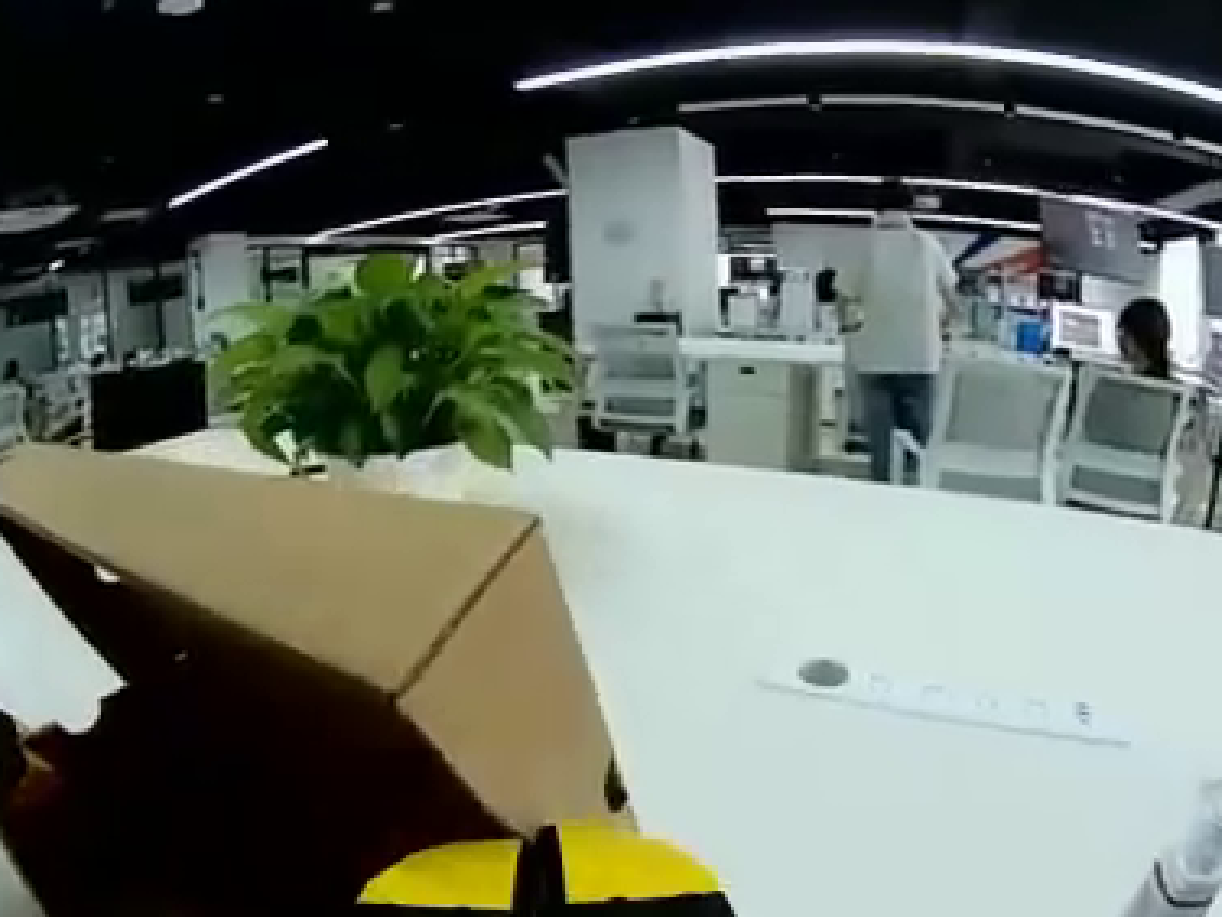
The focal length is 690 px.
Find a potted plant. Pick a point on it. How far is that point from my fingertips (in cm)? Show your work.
Where the fingertips would meet: pixel (596, 807), depth ≈ 12.8 cm
Potted plant: pixel (401, 362), depth ≈ 60.5 cm
Forward = object depth − fingertip depth = 60.5 − 12.8 = 47.7 cm
Right of the fingertips ≈ -13.7 cm
Down from the fingertips ≈ -20.6 cm
Total distance = √(forward² + right² + down²) = √(47.7² + (-13.7)² + (-20.6)²) = 53.7 cm
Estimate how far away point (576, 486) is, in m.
1.000
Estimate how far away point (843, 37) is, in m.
2.769
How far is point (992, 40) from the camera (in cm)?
235.7
